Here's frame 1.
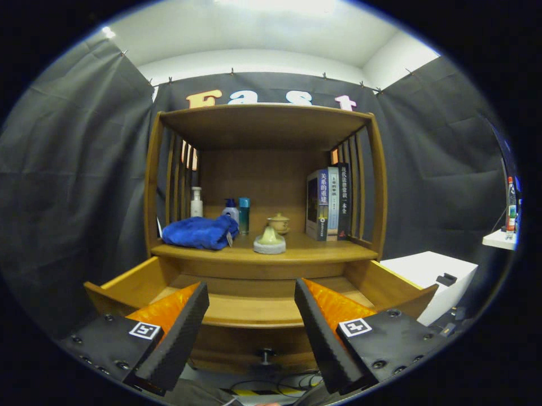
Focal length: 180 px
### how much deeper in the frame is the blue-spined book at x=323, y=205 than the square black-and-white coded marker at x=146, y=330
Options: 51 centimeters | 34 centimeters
51 centimeters

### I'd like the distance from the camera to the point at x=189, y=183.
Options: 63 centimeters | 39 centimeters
63 centimeters

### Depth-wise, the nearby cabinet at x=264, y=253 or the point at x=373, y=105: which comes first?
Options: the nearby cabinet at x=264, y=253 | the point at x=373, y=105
the nearby cabinet at x=264, y=253

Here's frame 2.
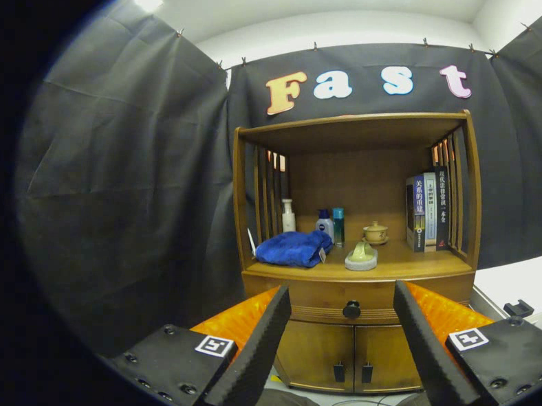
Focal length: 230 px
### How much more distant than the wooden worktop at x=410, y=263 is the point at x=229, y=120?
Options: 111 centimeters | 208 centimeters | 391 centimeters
111 centimeters

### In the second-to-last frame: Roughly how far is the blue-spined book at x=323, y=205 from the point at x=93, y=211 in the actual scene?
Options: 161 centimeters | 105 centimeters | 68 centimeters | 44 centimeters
105 centimeters

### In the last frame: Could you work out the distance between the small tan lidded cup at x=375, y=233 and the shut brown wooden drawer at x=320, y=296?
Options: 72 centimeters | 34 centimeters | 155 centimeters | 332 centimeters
34 centimeters

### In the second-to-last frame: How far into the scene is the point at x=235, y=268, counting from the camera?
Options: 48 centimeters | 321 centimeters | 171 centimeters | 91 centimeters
48 centimeters

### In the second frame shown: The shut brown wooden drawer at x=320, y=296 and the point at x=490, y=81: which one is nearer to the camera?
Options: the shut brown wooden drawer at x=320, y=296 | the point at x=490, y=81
the shut brown wooden drawer at x=320, y=296

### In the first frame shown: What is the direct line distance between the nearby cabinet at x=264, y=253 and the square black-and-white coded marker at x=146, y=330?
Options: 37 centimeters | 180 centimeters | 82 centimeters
37 centimeters

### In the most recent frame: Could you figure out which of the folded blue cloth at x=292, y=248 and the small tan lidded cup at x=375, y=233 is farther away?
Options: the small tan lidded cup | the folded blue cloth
the small tan lidded cup

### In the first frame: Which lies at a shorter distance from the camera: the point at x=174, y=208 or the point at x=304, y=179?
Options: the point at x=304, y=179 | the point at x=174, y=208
the point at x=174, y=208

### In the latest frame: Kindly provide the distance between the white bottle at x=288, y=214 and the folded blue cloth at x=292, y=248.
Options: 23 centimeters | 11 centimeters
23 centimeters

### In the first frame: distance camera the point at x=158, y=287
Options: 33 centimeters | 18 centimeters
33 centimeters

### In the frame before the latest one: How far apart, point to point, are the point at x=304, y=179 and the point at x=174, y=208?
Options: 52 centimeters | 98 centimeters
52 centimeters

